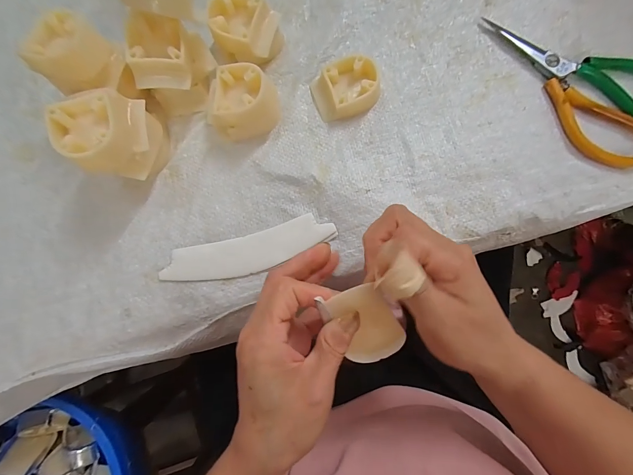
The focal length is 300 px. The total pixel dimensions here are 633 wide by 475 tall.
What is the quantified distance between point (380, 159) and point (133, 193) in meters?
0.234

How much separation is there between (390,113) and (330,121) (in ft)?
0.191

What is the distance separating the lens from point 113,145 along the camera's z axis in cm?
21.7

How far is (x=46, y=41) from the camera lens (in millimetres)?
235

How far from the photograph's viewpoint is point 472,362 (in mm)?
166

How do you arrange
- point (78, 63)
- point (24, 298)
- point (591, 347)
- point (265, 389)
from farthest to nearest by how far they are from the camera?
point (591, 347), point (24, 298), point (78, 63), point (265, 389)

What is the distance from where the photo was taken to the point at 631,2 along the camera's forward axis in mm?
293

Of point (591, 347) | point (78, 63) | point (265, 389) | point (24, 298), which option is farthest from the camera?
point (591, 347)

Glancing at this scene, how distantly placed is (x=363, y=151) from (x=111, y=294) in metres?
0.263

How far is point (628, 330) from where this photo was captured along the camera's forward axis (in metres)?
0.827

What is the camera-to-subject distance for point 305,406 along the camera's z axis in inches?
6.54

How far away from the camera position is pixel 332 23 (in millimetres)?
304

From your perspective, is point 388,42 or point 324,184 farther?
point 388,42

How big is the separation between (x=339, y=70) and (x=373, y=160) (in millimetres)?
89

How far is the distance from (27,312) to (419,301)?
1.096ft

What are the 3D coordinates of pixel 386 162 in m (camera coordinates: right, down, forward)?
(0.065, -0.070, 0.282)

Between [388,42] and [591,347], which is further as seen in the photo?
[591,347]

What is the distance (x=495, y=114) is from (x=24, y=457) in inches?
26.45

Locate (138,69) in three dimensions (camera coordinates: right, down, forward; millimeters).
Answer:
(-147, -139, 248)

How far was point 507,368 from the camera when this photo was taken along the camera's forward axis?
6.80 inches

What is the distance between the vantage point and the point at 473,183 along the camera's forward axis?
276 mm

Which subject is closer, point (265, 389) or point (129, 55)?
point (265, 389)

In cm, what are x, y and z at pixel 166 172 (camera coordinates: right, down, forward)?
(-14.3, -6.1, 28.7)
